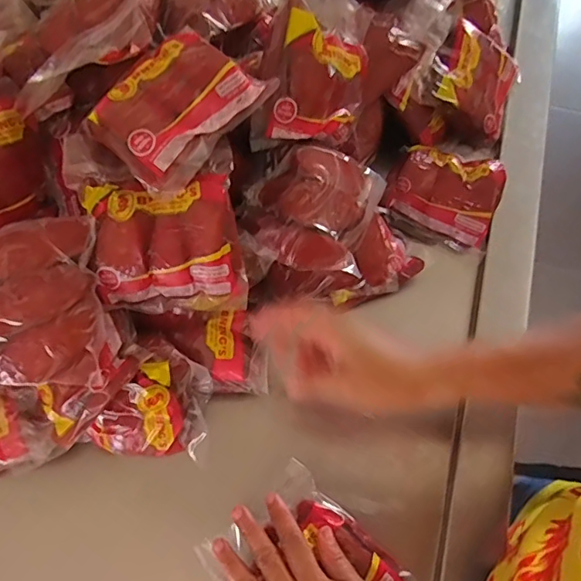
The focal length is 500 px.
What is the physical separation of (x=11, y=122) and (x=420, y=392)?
0.40m

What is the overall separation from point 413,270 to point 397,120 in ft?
0.74

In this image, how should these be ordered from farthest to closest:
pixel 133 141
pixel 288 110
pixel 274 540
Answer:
pixel 288 110 → pixel 274 540 → pixel 133 141

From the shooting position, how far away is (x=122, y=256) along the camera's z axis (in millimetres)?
409

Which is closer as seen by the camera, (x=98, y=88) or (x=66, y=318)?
(x=66, y=318)

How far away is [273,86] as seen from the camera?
422 mm

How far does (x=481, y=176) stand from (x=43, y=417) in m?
0.52

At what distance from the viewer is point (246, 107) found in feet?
1.32

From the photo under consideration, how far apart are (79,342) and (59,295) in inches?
1.60

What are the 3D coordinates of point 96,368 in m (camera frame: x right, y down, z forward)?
(-0.158, 0.064, 0.403)

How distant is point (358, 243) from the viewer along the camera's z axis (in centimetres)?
51.0

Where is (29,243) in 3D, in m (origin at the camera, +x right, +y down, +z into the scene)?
(-0.203, -0.036, 0.386)

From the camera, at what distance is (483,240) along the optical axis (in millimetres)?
559

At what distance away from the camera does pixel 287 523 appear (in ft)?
1.38

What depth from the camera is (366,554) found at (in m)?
0.42

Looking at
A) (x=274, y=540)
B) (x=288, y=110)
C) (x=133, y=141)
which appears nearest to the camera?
(x=133, y=141)

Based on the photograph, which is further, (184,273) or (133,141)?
(184,273)

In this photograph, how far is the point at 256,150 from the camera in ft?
1.55

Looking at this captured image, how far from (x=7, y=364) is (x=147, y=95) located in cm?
24.2

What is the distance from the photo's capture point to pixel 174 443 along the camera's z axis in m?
0.48

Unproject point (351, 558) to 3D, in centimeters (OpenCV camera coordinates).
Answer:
(5.2, 22.8, 42.1)

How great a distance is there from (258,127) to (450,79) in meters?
0.28

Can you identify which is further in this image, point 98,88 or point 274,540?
point 98,88
